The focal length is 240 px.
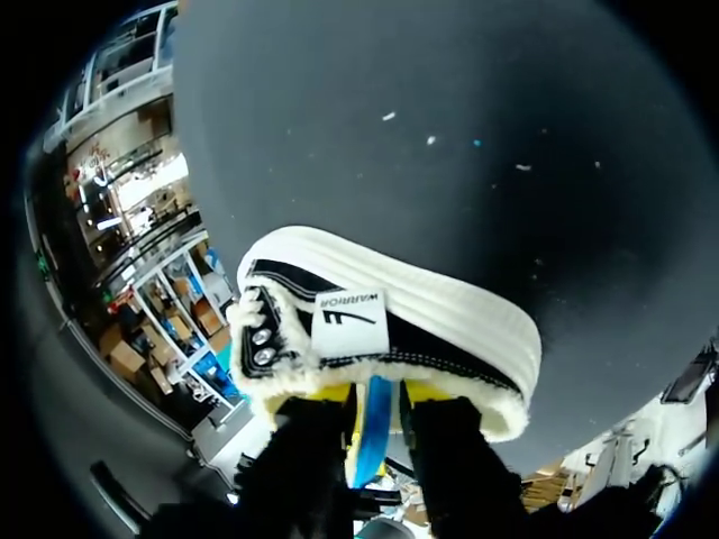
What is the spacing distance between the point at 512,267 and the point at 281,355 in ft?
0.37

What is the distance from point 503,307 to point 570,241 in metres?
0.04

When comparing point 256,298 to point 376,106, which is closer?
point 376,106

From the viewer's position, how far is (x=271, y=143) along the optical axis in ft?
0.45

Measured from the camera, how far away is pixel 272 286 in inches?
5.62

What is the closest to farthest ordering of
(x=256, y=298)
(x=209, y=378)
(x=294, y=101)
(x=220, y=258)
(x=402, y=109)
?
(x=402, y=109)
(x=294, y=101)
(x=256, y=298)
(x=220, y=258)
(x=209, y=378)

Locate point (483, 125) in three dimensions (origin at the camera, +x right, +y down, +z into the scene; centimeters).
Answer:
(4.1, -6.1, 6.6)

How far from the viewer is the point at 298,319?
12.0 centimetres

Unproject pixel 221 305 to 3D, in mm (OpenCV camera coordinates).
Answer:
(-1815, 221, 2375)

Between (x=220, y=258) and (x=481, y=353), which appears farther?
(x=220, y=258)

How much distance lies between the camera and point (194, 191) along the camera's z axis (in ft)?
1.09

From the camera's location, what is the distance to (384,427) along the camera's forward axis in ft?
0.28

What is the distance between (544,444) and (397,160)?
0.26 meters

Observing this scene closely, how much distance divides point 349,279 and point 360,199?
4.5 cm

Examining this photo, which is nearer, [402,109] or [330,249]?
[402,109]

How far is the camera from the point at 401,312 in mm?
106

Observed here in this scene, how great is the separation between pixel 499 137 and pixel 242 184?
0.23 metres

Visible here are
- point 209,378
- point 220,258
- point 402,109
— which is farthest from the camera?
point 209,378

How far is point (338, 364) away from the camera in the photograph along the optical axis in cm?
9.4

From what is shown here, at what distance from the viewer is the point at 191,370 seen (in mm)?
2402

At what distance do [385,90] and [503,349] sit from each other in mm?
124

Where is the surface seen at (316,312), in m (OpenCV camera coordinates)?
(-0.028, 0.012, 0.112)

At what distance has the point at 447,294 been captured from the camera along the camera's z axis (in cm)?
10.8
